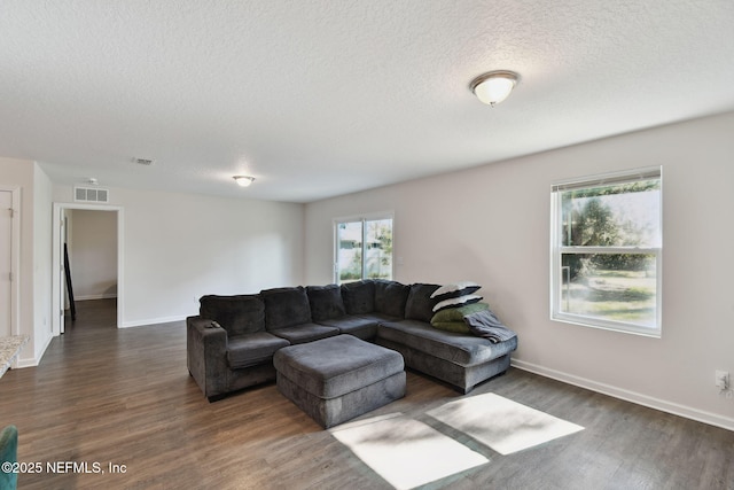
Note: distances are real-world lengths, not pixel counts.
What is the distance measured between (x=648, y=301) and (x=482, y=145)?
6.79ft

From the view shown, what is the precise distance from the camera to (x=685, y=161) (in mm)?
2691

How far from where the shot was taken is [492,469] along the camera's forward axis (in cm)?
204

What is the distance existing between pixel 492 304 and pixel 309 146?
283 centimetres

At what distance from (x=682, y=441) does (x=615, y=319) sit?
106cm

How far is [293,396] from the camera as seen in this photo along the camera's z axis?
9.40ft

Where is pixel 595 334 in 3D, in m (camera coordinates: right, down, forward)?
(2.23, 0.87, 3.18)

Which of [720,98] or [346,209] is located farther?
[346,209]

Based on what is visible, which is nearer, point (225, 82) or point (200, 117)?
point (225, 82)

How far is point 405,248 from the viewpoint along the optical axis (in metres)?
5.27

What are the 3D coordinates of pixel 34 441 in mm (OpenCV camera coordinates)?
(-2347, 1387, 2312)

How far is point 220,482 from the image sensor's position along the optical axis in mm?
1923

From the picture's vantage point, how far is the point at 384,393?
286 centimetres

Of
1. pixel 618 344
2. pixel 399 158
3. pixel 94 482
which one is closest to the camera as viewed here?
pixel 94 482

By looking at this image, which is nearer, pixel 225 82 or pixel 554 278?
pixel 225 82

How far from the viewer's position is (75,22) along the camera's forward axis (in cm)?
149

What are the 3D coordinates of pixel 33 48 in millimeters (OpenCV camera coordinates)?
(-1703, -1002, 1672)

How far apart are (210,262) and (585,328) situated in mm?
6334

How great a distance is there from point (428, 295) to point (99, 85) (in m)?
3.65

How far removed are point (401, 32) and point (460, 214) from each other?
10.2ft

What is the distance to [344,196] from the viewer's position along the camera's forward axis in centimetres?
660

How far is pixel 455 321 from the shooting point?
3.57 m

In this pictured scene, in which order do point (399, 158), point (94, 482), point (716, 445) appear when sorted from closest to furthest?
point (94, 482), point (716, 445), point (399, 158)
